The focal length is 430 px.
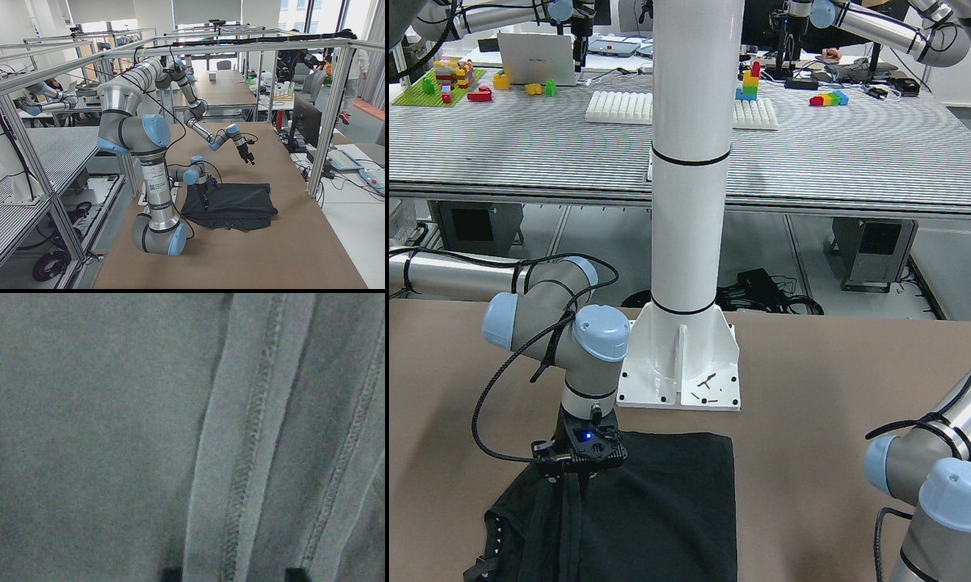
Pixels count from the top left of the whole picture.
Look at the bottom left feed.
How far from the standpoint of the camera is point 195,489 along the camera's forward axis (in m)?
0.17

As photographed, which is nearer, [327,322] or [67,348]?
[67,348]

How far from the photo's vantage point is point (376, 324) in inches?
7.70

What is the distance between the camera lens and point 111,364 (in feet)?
0.54

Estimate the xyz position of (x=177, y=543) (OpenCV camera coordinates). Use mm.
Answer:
(-6, 44, 175)

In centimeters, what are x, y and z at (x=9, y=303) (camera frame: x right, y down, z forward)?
(-6.5, -4.8, 15.3)

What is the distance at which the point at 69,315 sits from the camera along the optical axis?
0.16 m

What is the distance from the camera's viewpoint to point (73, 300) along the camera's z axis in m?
0.16

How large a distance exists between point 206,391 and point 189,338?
0.074 ft

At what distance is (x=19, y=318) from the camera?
154 mm

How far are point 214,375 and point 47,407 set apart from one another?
6.7cm

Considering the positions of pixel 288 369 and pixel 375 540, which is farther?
pixel 375 540

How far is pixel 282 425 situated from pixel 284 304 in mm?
51

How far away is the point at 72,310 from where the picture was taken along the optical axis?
15.9cm

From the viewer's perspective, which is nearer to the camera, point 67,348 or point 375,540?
point 67,348

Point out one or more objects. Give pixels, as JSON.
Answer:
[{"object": "stitched hem band", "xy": [248, 446]}]

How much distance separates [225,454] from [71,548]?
71mm

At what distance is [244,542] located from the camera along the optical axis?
17.6cm
